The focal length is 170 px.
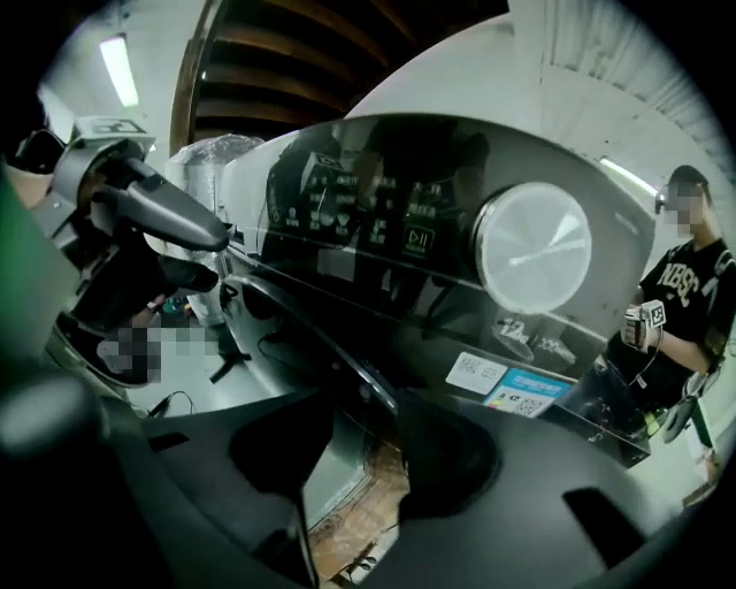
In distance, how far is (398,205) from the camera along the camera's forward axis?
9.5cm

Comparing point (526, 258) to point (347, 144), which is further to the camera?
point (347, 144)

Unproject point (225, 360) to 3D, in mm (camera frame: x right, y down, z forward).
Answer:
(-802, 339, 787)

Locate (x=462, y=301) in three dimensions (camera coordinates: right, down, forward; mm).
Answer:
(58, 1, 100)

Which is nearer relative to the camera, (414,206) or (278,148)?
(414,206)

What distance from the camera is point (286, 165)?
119 mm

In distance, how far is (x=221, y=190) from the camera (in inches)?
8.21

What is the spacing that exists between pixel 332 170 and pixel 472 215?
0.311ft

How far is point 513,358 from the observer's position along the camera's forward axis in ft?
0.313

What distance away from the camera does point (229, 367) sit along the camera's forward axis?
0.765m

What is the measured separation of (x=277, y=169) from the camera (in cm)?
12.6

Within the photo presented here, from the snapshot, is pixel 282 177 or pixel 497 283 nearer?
pixel 497 283

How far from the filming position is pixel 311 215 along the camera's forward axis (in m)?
0.127

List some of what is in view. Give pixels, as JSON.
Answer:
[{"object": "person", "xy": [679, 310]}]

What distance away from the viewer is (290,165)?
11.7 cm

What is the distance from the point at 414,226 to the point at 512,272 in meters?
0.059

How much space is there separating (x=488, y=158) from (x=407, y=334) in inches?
4.80

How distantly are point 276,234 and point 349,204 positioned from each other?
9.5cm
